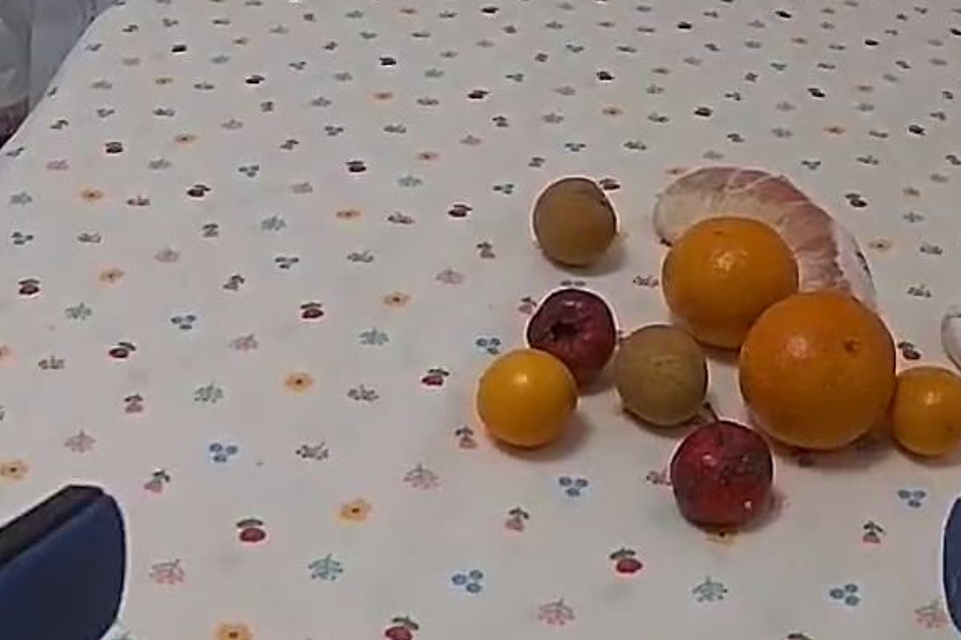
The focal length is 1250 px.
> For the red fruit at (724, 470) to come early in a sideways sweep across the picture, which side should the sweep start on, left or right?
Right.
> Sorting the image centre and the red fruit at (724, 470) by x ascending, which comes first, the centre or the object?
The centre.
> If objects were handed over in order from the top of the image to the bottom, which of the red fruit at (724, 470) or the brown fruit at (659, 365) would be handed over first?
The brown fruit.
